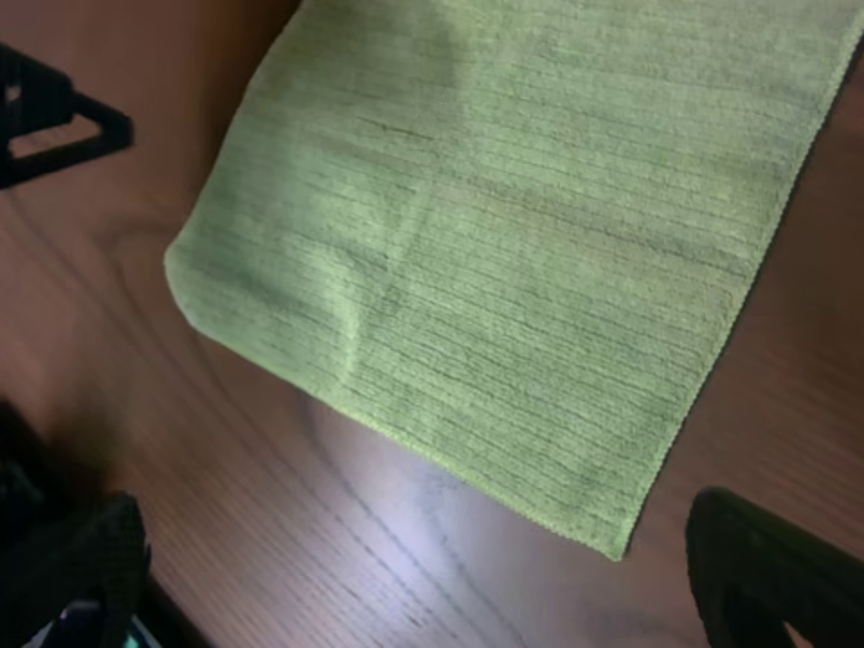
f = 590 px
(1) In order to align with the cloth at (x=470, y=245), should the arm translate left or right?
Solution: Right, I think.
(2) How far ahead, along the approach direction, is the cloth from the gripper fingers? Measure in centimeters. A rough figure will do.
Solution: It's 21 cm.
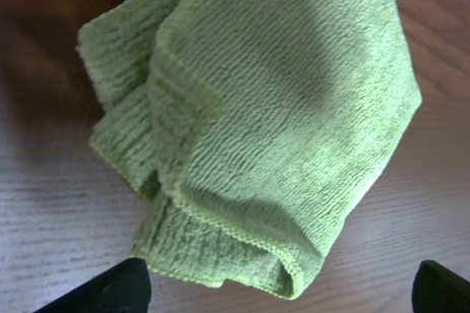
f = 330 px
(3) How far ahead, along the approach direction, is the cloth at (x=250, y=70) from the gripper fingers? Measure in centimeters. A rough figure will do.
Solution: It's 4 cm.
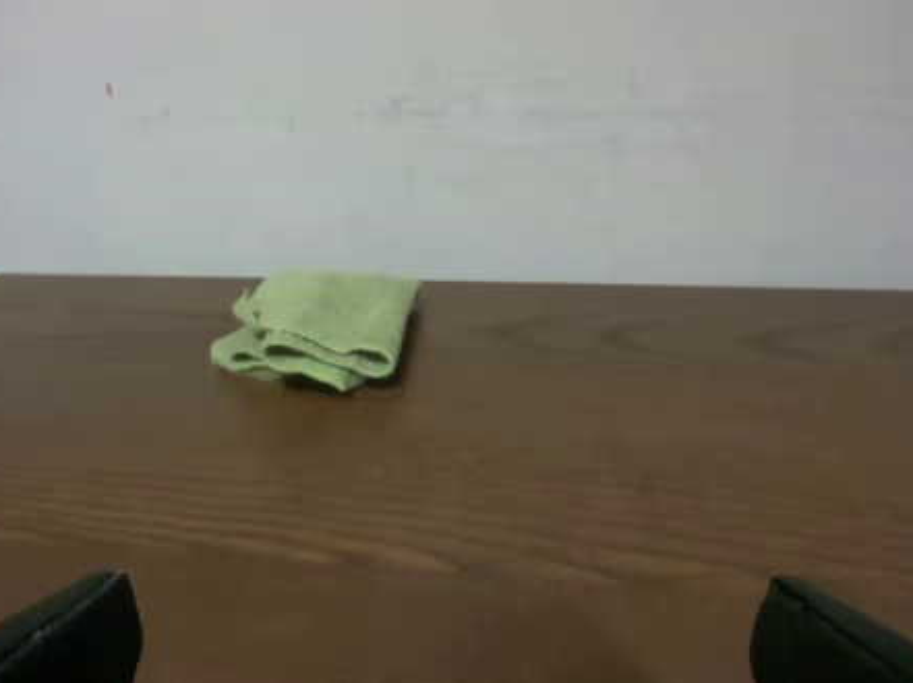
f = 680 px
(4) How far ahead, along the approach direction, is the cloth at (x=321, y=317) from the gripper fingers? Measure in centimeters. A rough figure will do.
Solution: It's 38 cm.
